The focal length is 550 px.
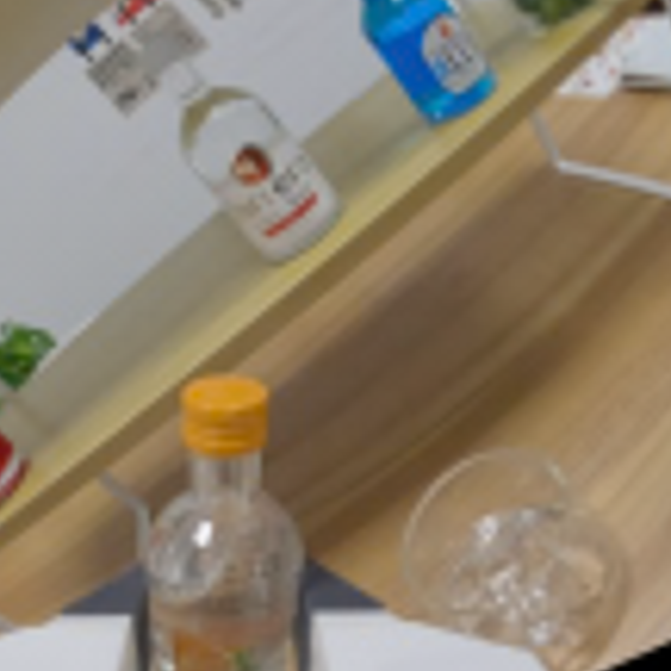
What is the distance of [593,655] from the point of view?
166mm

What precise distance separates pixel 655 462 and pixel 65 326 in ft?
6.927

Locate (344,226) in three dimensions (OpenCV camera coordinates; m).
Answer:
(0.004, -0.040, 0.202)

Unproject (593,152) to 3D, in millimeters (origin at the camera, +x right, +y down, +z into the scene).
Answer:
(240, -154, 427)

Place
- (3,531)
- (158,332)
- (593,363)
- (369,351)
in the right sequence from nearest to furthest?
(3,531) → (158,332) → (593,363) → (369,351)

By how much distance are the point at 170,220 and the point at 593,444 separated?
1.903 metres

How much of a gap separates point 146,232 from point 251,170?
1.886 m

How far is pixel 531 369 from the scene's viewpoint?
1.034 feet

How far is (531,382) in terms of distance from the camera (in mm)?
309

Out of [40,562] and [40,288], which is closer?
[40,562]

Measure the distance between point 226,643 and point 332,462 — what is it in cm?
26.6

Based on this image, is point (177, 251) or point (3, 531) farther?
point (177, 251)

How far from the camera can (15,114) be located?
5.243 feet

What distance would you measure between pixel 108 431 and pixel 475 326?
0.264 metres

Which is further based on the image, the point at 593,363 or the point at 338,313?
the point at 338,313

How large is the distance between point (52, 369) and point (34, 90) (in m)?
1.768

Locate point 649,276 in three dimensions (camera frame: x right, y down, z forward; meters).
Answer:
(0.201, -0.032, 0.297)

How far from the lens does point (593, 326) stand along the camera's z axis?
0.305 metres

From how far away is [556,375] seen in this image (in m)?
0.299

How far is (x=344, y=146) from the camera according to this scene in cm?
29.0

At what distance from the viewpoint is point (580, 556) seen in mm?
157

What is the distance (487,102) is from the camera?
0.203m

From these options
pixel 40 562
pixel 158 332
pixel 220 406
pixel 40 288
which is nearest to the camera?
pixel 220 406
